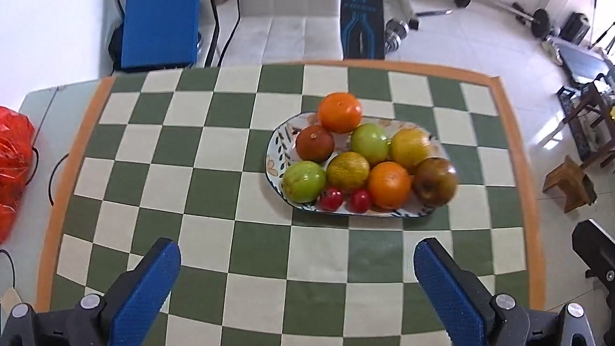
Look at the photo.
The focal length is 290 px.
The small red tomato at 331,198 is the goal: which vertical direction on screen gets the bright orange at 339,113 there?
[a] up
[b] down
Answer:
[b] down
Is the width of the bright orange at 339,113 smaller than 8.9 cm?
[a] No
[b] Yes
Answer:
[b] Yes
To move the bright orange at 339,113 onto the spot where the fruit plate at 281,151 is, which way and how far in camera left/right, up/down and forward/back?
[a] left: 8.1 cm, down: 5.3 cm and forward: 3.7 cm
[b] right: 8.1 cm, down: 5.3 cm and forward: 3.7 cm
[c] right: 8.1 cm, up: 5.3 cm and forward: 3.7 cm
[d] left: 8.1 cm, up: 5.3 cm and forward: 3.7 cm
Answer:
[a] left: 8.1 cm, down: 5.3 cm and forward: 3.7 cm
